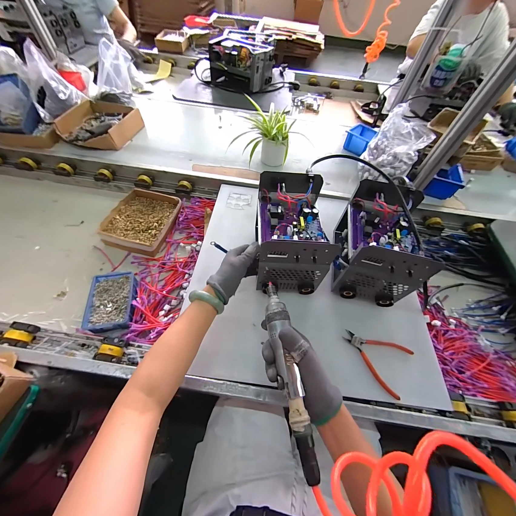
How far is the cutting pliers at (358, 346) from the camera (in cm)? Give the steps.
Edges: (346, 334), (414, 354)
True size across the line of sight ≈ 15.4 cm
Apparent size = √((414 − 346)² + (354 − 334)²) = 71 px
Focal length ≈ 220 px
Depth = focal length × true size / apparent size = 220 × 15.4 / 71 = 47.7 cm
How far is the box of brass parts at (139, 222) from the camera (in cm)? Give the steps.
Edges: (111, 211), (171, 230)
True size across the line of sight ≈ 20.8 cm
Apparent size = √((171 − 111)² + (230 − 211)²) = 63 px
Depth = focal length × true size / apparent size = 220 × 20.8 / 63 = 72.6 cm
